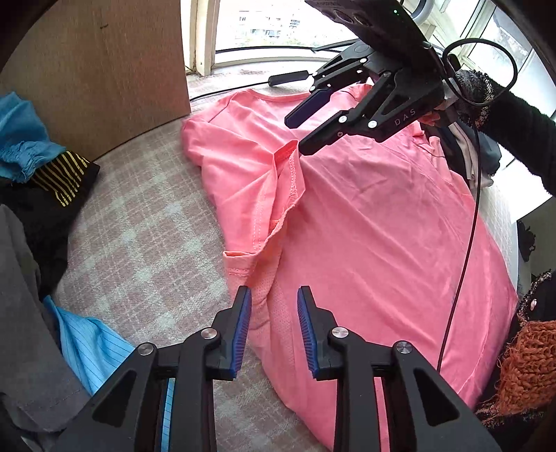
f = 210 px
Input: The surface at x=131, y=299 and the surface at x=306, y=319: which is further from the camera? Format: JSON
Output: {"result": "surface at x=131, y=299"}
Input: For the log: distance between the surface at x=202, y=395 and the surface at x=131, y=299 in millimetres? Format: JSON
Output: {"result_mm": 129}
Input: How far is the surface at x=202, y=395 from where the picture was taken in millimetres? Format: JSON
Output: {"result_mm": 47}
